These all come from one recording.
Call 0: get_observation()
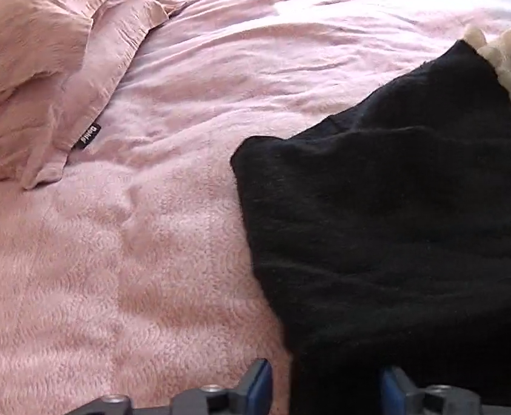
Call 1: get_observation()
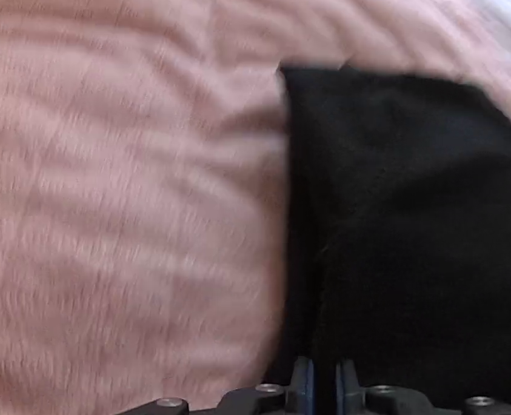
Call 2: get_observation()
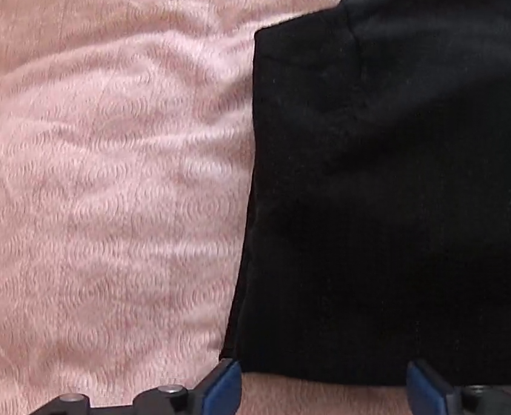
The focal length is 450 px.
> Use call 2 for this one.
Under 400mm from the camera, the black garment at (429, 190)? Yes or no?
yes
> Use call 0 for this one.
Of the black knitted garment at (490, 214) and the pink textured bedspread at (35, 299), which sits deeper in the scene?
pink textured bedspread
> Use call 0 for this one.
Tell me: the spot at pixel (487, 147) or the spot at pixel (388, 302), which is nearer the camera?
spot at pixel (388, 302)
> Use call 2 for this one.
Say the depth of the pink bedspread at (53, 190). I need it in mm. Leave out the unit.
284
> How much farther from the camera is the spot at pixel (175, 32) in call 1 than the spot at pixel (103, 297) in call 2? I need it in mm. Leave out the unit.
60
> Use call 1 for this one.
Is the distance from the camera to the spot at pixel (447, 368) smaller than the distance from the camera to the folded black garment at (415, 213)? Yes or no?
yes
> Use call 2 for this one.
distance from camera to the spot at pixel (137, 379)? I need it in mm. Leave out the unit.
237
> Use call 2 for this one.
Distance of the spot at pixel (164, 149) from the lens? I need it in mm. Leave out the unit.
292
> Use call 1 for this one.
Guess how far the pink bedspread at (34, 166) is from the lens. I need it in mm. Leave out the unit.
196
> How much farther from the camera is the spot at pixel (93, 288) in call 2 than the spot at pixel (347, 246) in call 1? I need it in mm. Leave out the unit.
60
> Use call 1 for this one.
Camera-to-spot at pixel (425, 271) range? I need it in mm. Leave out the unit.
199
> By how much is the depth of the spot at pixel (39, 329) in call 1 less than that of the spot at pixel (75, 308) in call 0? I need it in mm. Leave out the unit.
96
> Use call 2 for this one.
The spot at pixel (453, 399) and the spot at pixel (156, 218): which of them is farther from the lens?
spot at pixel (156, 218)
